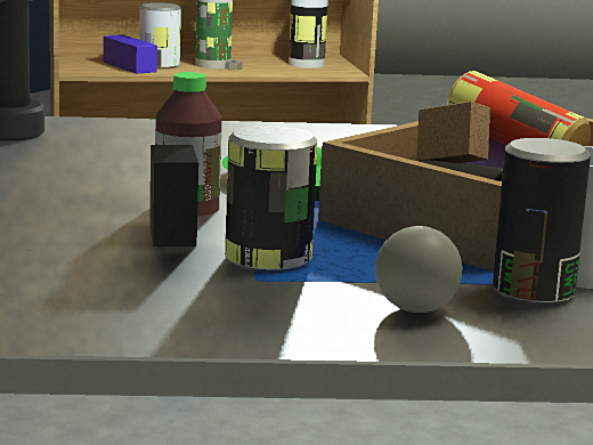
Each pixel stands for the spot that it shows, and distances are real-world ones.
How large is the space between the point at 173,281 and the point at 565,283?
1.021 ft

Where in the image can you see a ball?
(419, 269)

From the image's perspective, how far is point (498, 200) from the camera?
1158 millimetres

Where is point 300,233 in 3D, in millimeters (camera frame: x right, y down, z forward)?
(3, 9, 1143)

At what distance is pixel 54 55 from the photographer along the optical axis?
2.381 meters

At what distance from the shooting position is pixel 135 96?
2668 mm

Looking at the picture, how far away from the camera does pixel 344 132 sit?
65.35 inches

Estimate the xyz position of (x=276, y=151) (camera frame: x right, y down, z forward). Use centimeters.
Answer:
(-1.6, -5.7, 111.2)

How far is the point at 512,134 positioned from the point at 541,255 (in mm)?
250

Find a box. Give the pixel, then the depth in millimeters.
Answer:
[173,195], 1190 millimeters

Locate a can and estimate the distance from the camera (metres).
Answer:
[541,220], 1.076 metres

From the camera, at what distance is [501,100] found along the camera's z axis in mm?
1317

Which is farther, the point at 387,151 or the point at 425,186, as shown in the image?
the point at 387,151

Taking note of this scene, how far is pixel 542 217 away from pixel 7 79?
712 millimetres

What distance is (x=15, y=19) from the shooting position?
5.007 ft

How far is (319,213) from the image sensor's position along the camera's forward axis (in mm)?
1297

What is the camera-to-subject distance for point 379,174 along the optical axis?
1.240 meters

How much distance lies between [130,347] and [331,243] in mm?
303

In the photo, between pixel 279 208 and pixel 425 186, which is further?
pixel 425 186
